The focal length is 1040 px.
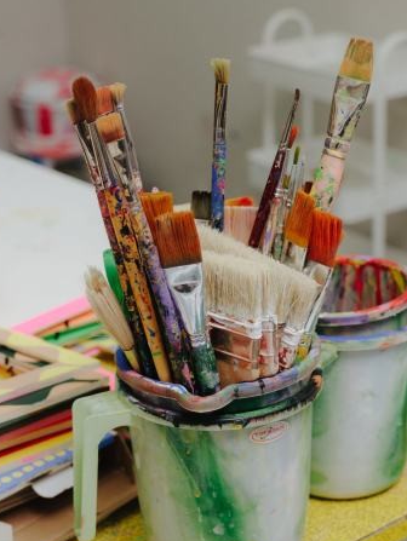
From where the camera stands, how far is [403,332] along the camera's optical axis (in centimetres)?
85

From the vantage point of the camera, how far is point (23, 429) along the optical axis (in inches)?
36.2

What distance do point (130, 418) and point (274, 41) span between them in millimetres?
2204

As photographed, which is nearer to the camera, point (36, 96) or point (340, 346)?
point (340, 346)

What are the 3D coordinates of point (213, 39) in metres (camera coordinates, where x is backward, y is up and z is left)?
(-3.10, 0.69, -0.03)

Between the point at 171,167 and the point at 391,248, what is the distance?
103 centimetres

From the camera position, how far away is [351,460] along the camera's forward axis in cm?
89

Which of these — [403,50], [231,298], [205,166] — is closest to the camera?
[231,298]

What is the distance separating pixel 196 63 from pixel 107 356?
7.21ft

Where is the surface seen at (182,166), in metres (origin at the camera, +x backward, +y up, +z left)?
(-3.38, 0.34, 0.07)

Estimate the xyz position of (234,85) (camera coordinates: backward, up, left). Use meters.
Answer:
(-3.00, 0.53, -0.09)

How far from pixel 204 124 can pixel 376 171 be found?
3.46ft

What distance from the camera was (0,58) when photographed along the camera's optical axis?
3.66 m

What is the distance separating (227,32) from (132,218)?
2412 millimetres

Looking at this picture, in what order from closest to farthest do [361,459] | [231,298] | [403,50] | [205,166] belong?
[231,298], [361,459], [403,50], [205,166]

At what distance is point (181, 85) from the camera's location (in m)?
3.28

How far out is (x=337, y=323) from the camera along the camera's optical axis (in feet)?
2.78

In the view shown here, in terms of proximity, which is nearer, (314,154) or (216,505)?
(216,505)

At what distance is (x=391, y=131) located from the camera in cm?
255

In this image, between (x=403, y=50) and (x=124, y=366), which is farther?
(x=403, y=50)

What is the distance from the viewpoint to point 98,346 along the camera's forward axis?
1.12 metres

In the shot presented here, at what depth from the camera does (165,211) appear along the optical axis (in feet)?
2.45

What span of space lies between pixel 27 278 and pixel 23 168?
1.69ft
